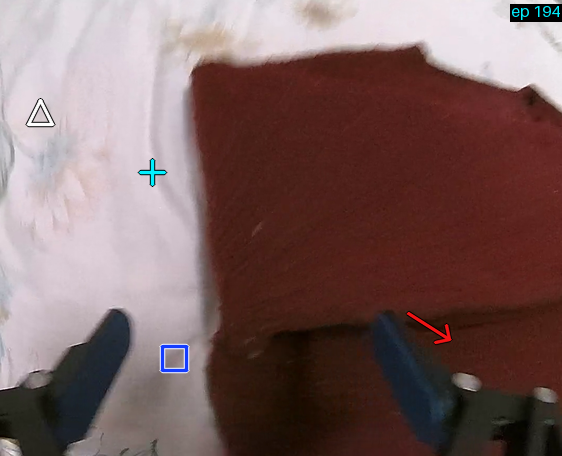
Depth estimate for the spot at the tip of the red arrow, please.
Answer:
6.2 in
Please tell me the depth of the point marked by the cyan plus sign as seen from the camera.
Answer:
7.0 in
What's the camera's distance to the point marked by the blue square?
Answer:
5.5 in
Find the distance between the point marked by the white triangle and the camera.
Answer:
7.4 in
